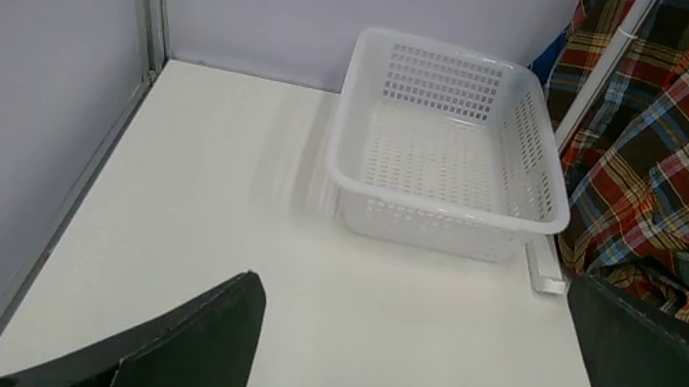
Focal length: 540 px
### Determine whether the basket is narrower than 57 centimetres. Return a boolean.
true

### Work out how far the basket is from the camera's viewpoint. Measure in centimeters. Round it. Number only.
76

